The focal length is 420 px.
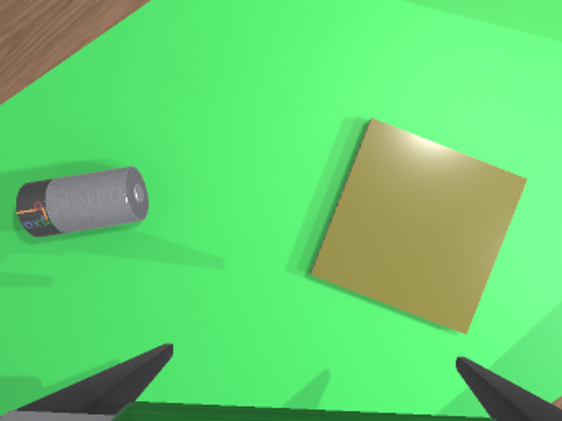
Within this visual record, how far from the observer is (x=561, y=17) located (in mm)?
254

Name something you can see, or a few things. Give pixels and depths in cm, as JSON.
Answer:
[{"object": "tile", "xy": [419, 226], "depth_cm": 25.4}, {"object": "battery", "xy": [82, 201], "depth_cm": 24.3}]

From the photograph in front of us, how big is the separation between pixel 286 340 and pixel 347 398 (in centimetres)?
5.4

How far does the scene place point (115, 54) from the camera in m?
0.273

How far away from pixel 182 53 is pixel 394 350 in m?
0.232

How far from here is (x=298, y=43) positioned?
0.265m

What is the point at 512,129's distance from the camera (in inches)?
10.15

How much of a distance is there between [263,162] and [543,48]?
0.192m

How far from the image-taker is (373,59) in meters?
0.262

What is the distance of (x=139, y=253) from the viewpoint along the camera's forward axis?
27.6 centimetres

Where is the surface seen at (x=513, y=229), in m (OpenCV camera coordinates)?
(0.150, 0.012, 0.260)

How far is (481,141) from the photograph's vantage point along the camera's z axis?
25.9 centimetres

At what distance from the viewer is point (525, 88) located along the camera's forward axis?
0.256 m

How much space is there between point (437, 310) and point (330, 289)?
0.067 metres

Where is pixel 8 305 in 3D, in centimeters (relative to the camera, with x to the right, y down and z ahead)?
(-17.1, 6.0, 28.2)
